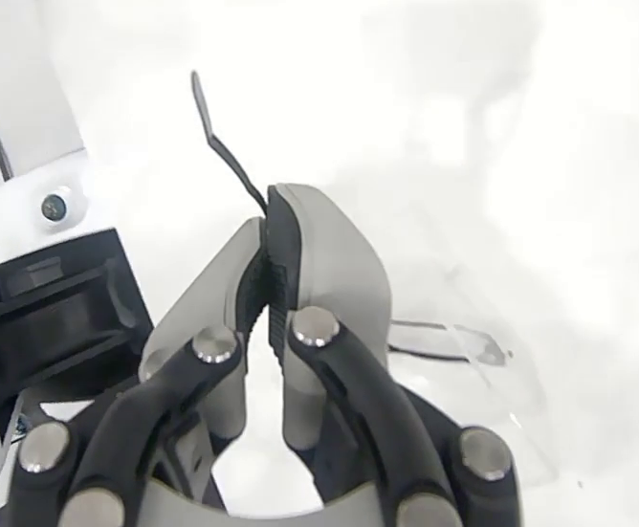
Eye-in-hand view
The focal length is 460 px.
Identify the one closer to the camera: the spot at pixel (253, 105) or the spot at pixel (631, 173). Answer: The spot at pixel (631, 173)
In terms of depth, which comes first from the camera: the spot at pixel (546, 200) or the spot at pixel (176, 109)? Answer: The spot at pixel (546, 200)
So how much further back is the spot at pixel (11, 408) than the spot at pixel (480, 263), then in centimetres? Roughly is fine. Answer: 54 centimetres
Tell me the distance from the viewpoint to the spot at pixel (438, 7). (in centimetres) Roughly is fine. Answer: 19 centimetres
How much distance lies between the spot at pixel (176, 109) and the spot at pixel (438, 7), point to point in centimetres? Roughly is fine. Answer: 14 centimetres
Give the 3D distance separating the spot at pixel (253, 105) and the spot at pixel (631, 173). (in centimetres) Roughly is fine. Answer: 16 centimetres
